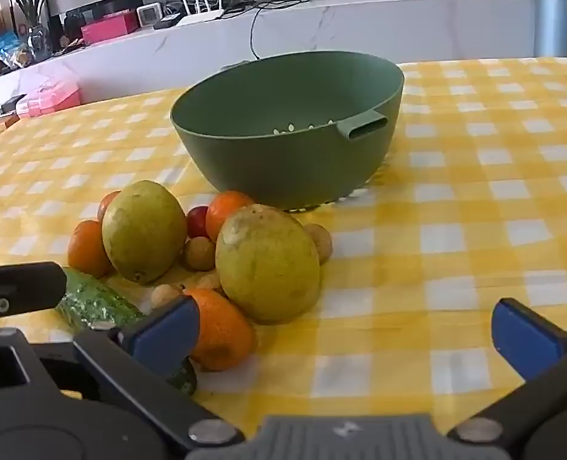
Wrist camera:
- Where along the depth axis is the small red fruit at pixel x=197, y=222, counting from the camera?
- Roughly 336 millimeters from the viewpoint.
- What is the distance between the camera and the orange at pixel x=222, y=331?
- Close to 231 millimeters.
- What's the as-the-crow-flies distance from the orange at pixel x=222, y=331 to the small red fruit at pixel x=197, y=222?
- 124 millimeters or so.
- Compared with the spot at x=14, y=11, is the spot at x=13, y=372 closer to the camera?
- Yes
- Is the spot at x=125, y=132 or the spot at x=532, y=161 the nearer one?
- Closer: the spot at x=532, y=161
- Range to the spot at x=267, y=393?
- Close to 232 millimeters.
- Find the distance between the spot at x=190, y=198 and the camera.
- I'd say 405 millimeters.
